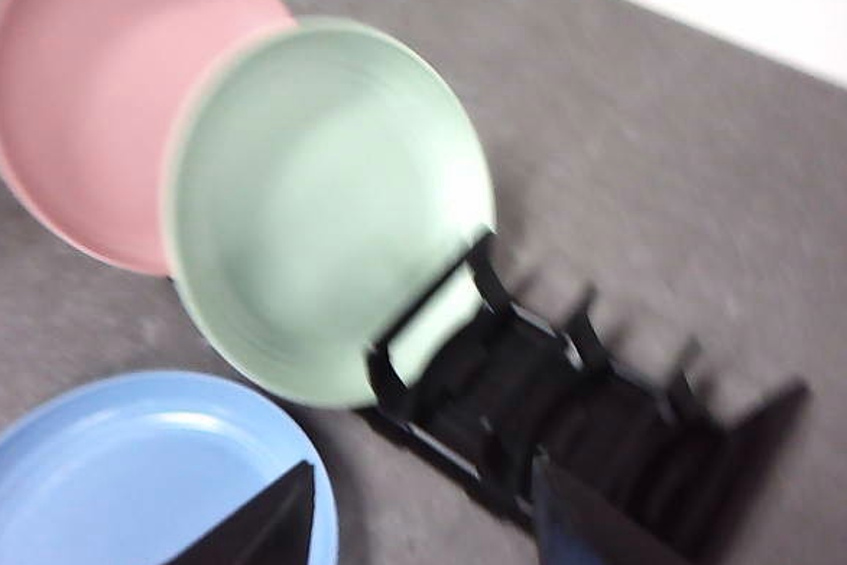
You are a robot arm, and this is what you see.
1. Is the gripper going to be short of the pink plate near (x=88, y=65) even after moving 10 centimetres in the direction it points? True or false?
true
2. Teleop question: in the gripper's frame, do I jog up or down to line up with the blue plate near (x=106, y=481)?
down
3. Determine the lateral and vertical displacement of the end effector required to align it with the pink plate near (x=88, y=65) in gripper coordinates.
19.1 centimetres left / 7.5 centimetres up
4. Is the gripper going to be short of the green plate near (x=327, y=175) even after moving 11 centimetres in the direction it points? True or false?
true
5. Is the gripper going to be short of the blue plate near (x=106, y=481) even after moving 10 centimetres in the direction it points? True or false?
true
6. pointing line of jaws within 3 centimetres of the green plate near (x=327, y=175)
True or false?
false
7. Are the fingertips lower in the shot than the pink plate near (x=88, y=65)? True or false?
true
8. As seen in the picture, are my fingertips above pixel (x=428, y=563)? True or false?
true
